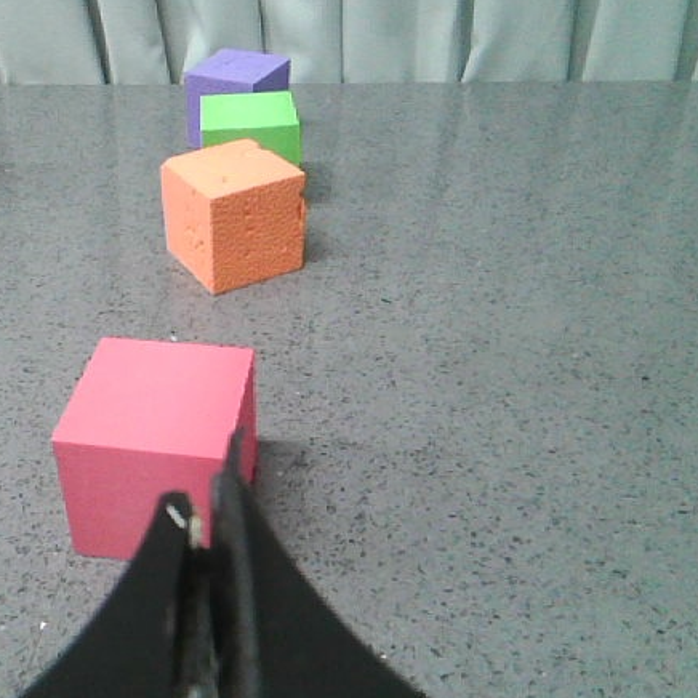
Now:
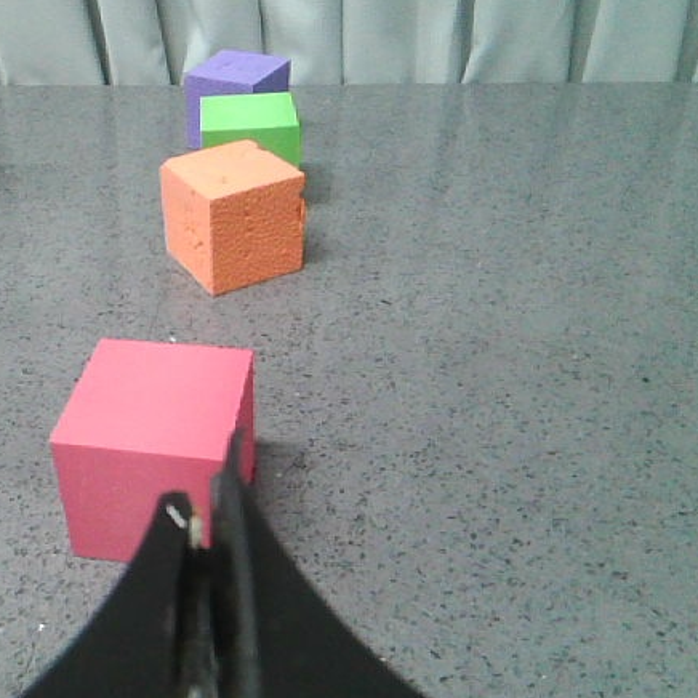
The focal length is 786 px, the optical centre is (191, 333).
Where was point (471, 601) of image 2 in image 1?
[471, 599]
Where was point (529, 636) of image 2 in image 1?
[529, 634]
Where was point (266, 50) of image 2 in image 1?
[266, 49]
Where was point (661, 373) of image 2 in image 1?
[661, 372]
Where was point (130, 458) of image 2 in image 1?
[132, 457]
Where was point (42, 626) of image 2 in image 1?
[44, 624]
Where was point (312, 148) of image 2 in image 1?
[313, 147]
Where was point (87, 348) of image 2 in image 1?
[88, 347]
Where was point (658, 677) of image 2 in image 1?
[658, 675]
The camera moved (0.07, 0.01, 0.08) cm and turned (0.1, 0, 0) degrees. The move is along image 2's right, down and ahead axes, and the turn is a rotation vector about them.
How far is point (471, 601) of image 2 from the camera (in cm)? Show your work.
Same point in image 1: (471, 599)
Lens distortion: small
Corrected for the turn = (471, 599) rotated by (-0.1, 0, 0) degrees = (471, 601)
Parallax in x = 471 − 471 = 0 px, too small to triangulate
Estimated depth ≈ 27.6 cm
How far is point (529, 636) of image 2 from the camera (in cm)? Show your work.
Same point in image 1: (529, 634)
Lens distortion: small
Corrected for the turn = (529, 634) rotated by (-0.1, 0, 0) degrees = (529, 636)
Parallax in x = 529 − 529 = 0 px, too small to triangulate
Estimated depth ≈ 26.4 cm
